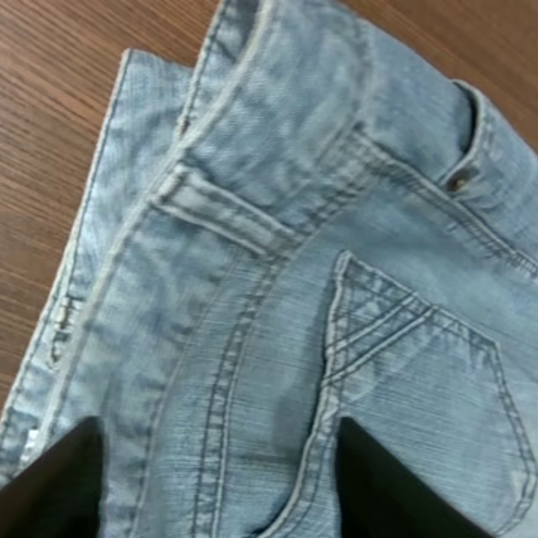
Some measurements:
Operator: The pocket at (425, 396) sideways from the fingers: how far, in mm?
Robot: right: 95 mm
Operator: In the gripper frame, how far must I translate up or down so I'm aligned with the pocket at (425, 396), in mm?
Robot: down: 82 mm
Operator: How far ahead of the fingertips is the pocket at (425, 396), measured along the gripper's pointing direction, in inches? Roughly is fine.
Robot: 4 in
